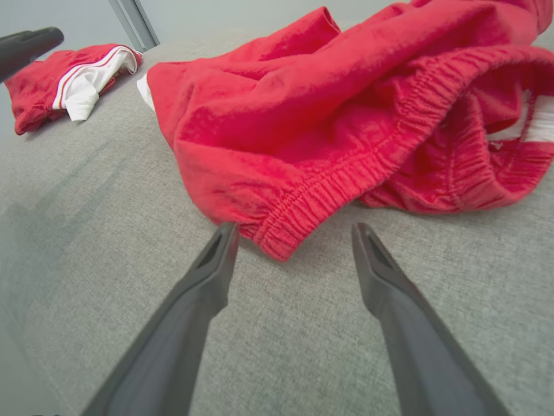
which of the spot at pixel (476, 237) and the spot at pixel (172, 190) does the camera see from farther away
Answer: the spot at pixel (172, 190)
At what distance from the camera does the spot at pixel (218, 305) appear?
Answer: 85 millimetres
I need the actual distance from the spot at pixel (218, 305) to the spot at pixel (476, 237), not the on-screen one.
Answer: 111 millimetres
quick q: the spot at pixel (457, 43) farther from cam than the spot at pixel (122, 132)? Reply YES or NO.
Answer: NO
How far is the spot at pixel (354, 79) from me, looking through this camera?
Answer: 120 millimetres
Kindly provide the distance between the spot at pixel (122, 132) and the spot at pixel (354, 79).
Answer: 243 millimetres
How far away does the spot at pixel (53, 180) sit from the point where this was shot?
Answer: 265 millimetres
